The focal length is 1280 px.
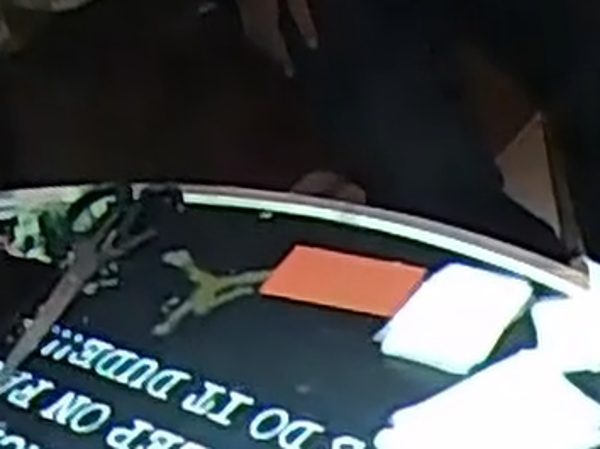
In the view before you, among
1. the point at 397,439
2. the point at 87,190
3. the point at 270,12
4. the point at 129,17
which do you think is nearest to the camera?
the point at 397,439

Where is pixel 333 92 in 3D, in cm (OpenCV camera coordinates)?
(3.4, -13.5, 131.7)

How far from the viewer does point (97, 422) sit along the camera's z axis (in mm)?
668

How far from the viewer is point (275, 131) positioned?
1.72 m

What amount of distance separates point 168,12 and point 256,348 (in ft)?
3.09

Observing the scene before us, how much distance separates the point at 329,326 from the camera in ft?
2.35

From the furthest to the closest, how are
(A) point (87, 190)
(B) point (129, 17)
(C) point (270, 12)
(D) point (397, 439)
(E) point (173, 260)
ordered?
(B) point (129, 17) → (C) point (270, 12) → (A) point (87, 190) → (E) point (173, 260) → (D) point (397, 439)

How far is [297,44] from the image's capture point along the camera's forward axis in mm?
1276

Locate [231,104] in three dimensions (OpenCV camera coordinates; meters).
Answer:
(-0.089, -0.155, 1.670)

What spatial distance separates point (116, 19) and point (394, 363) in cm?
98.6

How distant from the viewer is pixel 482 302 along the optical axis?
0.71m

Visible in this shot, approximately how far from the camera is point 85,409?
67.9cm

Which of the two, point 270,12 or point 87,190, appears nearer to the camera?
point 87,190

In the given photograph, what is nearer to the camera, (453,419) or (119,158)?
(453,419)

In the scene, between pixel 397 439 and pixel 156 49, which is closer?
pixel 397 439

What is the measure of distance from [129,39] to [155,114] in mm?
111

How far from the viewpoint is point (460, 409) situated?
25.09 inches

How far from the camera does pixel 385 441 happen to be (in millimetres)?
619

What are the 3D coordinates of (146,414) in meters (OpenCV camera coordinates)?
(-0.080, 0.099, 0.668)

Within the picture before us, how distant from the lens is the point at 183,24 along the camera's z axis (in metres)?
1.59

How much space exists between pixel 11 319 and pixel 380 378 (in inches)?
9.18

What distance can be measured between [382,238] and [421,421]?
18.4 cm

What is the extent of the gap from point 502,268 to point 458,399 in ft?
0.38
